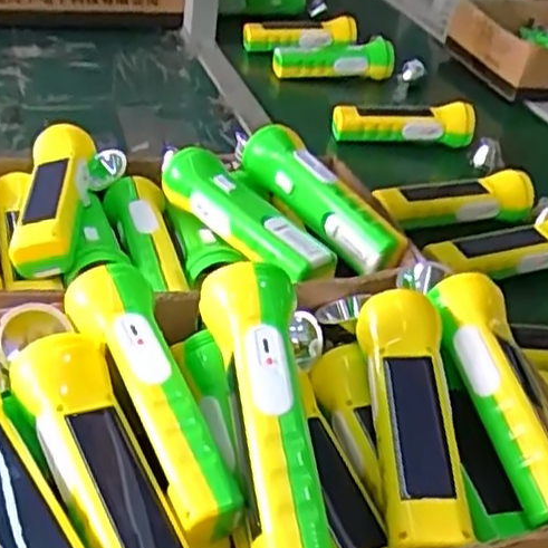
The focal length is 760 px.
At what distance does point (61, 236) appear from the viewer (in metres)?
0.545

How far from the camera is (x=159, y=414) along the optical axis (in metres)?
0.388

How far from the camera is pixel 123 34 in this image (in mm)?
1191

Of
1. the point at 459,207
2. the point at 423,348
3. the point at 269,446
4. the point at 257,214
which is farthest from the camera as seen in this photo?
the point at 459,207

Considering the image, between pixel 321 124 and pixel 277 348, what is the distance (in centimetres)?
82.4

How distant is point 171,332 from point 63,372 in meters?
0.110

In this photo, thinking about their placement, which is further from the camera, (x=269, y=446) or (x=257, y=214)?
(x=257, y=214)

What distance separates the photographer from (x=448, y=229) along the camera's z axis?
2.520 feet

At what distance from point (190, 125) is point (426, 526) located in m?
0.626

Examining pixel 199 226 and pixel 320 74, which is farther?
pixel 320 74

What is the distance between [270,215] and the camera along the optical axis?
588 mm

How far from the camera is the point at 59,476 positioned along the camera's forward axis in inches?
14.55

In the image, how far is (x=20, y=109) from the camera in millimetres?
893

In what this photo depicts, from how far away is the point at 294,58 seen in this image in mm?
1064

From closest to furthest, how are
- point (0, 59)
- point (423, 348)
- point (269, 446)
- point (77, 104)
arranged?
point (269, 446), point (423, 348), point (77, 104), point (0, 59)

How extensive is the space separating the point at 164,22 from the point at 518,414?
0.918 metres

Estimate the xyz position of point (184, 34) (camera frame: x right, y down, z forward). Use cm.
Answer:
(-13.2, -35.3, 113.9)

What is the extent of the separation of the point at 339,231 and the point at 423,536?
284mm

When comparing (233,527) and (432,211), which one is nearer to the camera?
(233,527)

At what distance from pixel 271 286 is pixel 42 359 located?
130 mm

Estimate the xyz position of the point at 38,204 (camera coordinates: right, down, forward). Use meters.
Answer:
(-0.202, -0.059, 0.650)

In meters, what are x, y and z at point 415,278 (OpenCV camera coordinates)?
(0.099, 0.003, 0.535)

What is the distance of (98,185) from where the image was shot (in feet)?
2.152
